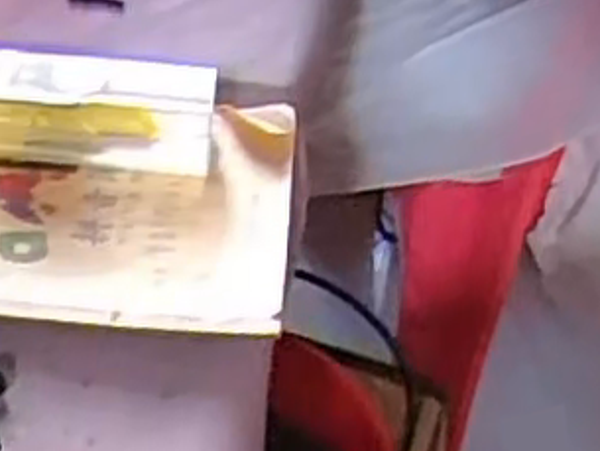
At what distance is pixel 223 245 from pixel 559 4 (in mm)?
390

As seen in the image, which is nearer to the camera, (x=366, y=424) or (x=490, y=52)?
(x=366, y=424)

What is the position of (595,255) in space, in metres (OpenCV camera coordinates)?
(0.213, 0.021, 0.925)

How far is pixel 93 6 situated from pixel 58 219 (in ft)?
0.533

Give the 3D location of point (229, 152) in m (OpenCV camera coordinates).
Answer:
(-0.031, -0.032, 0.553)

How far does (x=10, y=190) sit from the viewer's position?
516 millimetres

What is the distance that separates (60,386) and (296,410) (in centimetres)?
28.1

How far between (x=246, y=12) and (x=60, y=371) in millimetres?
249

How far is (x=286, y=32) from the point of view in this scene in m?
0.629

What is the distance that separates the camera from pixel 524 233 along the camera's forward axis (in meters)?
0.931

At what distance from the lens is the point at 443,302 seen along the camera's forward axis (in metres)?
0.965

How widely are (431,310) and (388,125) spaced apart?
18.4cm

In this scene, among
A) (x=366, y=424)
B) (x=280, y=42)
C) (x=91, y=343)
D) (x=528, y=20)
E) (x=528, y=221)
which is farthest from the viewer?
(x=528, y=221)

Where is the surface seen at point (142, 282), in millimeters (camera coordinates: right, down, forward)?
(-60, 22, 480)

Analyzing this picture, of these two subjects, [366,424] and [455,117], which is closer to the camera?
[366,424]

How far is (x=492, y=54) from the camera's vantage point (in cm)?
82.1

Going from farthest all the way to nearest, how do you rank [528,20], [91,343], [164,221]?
[528,20]
[164,221]
[91,343]

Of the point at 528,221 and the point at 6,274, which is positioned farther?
the point at 528,221

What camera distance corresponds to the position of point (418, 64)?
82.9 cm

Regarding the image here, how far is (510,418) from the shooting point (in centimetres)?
111.5

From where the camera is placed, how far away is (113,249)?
1.631ft

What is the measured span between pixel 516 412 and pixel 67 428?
735mm

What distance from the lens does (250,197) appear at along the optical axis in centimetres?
53.3
